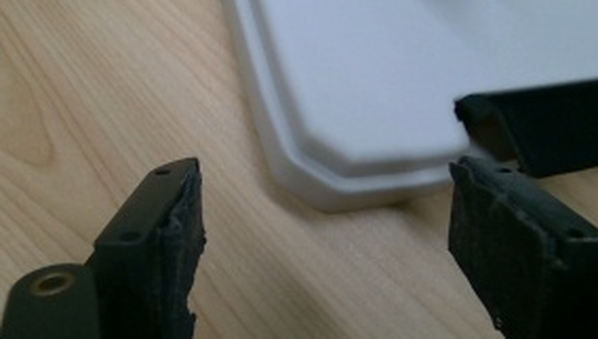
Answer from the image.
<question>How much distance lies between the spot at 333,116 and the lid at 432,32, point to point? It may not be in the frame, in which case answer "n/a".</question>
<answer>5.1 cm</answer>
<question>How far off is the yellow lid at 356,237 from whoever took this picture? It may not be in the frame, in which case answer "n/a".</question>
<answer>n/a</answer>
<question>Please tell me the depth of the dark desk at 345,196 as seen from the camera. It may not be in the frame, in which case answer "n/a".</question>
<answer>n/a</answer>
